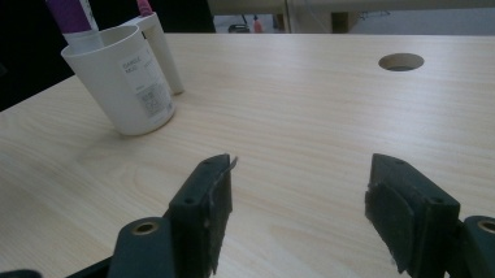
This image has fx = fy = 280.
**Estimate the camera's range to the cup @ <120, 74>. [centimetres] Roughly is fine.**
It's about 27 cm away.

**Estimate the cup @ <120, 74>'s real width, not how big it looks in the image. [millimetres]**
I'd say 73 mm.

